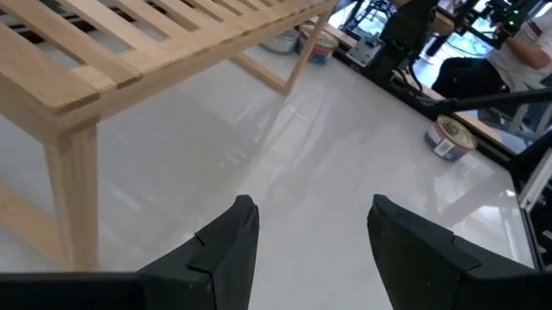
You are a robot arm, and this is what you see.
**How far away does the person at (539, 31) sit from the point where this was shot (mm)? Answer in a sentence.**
I'd say 1617 mm.

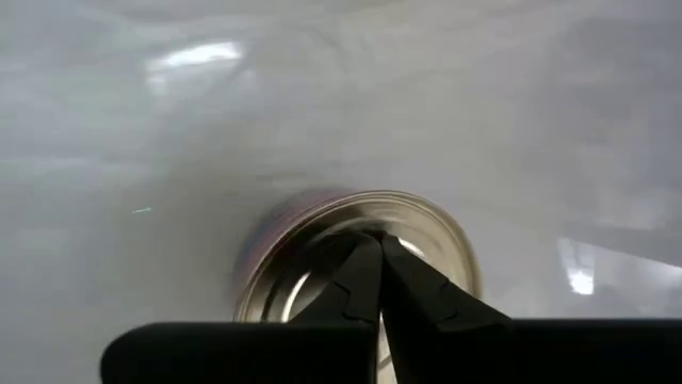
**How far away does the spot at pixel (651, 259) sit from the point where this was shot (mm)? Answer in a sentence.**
I'd say 210 mm.

